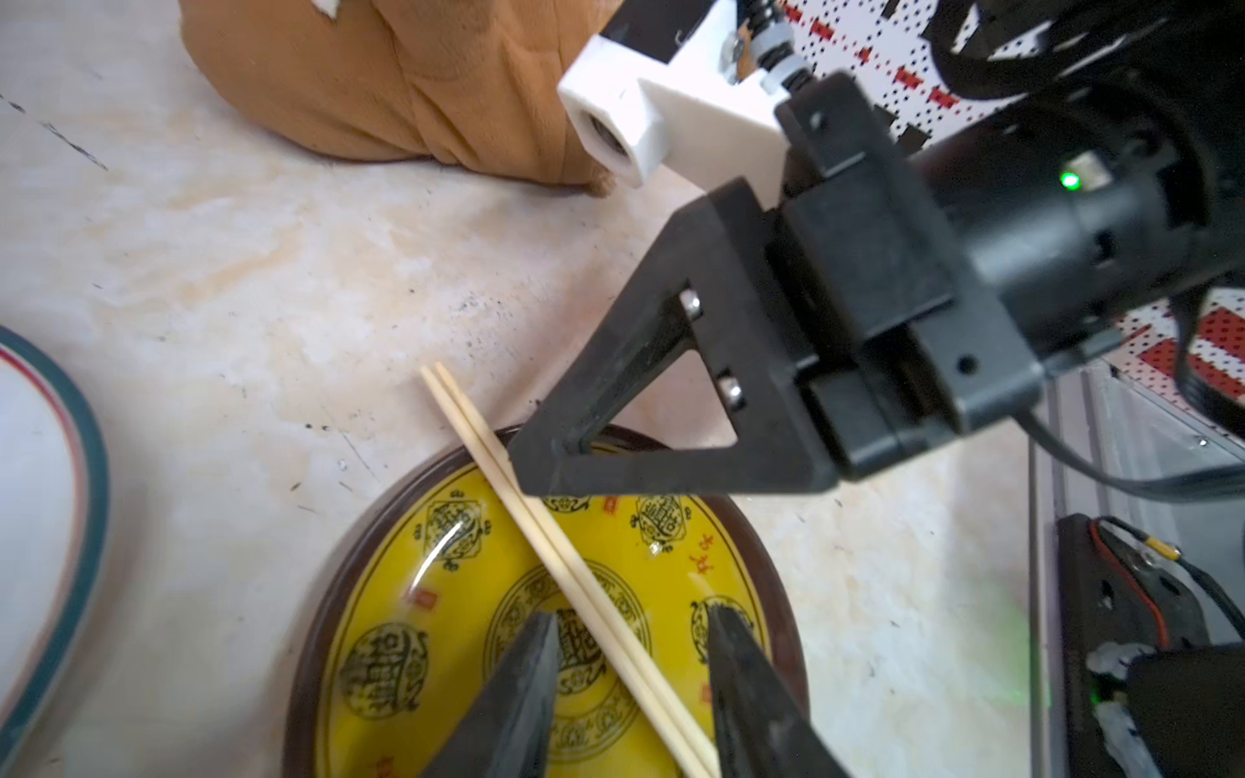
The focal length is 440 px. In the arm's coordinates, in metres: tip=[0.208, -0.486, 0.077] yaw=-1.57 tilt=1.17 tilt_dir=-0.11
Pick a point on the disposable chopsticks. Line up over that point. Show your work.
Disposable chopsticks: at (578, 589)
Where the gripper would land: (579, 675)
Offset right in the image ≈ -0.004 m
Offset up in the image ≈ 0.019 m
Image right, in the arm's axes = (cos(yaw), sin(yaw)) = (cos(-1.57), sin(-1.57)) = (0.001, -1.000)
Image up, in the arm's axes = (-sin(yaw), cos(yaw)) = (1.000, 0.001)
Move = offset right × image right + offset up × image up = -0.004 × (0.001, -1.000) + 0.019 × (1.000, 0.001) = (0.019, 0.004) m
Goal = tip + move = (0.208, -0.486) + (0.019, 0.004) = (0.227, -0.482) m
Length of the move = √(0.019² + 0.004²) = 0.019 m
Lined up before moving (within 0.02 m)? 0.019 < 0.02, so yes
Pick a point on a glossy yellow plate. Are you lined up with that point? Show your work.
Glossy yellow plate: at (463, 594)
Where the gripper would land: (579, 675)
Offset right in the image ≈ -0.040 m
Offset up in the image ≈ 0.020 m
Image right, in the arm's axes = (cos(yaw), sin(yaw)) = (cos(-1.57), sin(-1.57)) = (0.001, -1.000)
Image up, in the arm's axes = (-sin(yaw), cos(yaw)) = (1.000, 0.001)
Move = offset right × image right + offset up × image up = -0.040 × (0.001, -1.000) + 0.020 × (1.000, 0.001) = (0.020, 0.040) m
Goal = tip + move = (0.208, -0.486) + (0.020, 0.040) = (0.228, -0.446) m
Length of the move = √(0.020² + 0.040²) = 0.045 m
Lined up (within 0.02 m)? 0.045 ≥ 0.02, so no
